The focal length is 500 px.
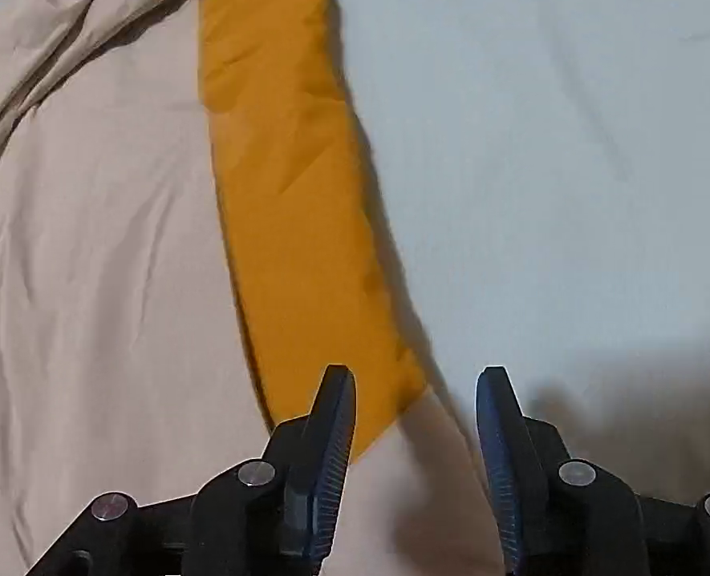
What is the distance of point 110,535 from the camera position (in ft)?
0.228

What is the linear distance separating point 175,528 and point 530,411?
12.9cm

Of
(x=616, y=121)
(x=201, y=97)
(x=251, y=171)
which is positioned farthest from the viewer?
(x=201, y=97)

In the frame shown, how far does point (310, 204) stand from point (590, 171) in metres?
0.116

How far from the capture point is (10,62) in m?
0.347

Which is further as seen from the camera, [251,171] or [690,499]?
[251,171]

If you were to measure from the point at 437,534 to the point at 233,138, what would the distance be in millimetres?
193

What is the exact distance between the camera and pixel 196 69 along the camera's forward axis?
267mm

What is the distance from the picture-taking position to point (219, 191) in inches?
8.80

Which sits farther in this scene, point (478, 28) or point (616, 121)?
point (478, 28)

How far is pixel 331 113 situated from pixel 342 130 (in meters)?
0.013

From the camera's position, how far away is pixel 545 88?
7.74 inches

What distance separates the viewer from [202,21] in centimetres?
28.6

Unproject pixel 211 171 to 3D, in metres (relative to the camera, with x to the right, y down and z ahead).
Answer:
(-0.071, -0.056, 0.231)

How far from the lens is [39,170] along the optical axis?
29.4 centimetres

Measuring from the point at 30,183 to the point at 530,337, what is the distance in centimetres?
33.1

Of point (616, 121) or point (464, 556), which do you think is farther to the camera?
point (616, 121)

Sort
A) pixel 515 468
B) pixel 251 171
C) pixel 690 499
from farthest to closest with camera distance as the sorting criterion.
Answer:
pixel 251 171, pixel 690 499, pixel 515 468

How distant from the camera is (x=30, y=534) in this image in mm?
211

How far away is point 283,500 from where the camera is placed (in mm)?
81

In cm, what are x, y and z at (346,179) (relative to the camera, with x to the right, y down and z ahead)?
(-0.4, -4.4, 20.1)

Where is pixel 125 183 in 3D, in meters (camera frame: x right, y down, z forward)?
(-0.129, -0.056, 0.251)
